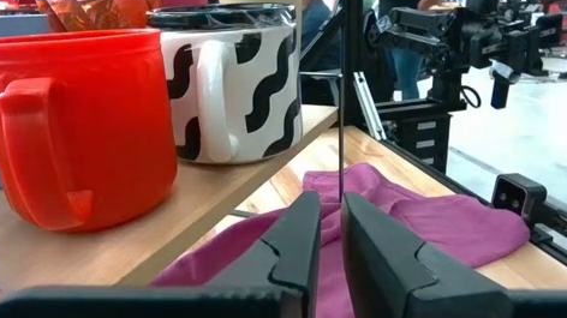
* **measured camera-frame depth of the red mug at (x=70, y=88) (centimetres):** 15.2
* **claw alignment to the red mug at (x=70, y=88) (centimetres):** left by 10.1, then up by 2.4
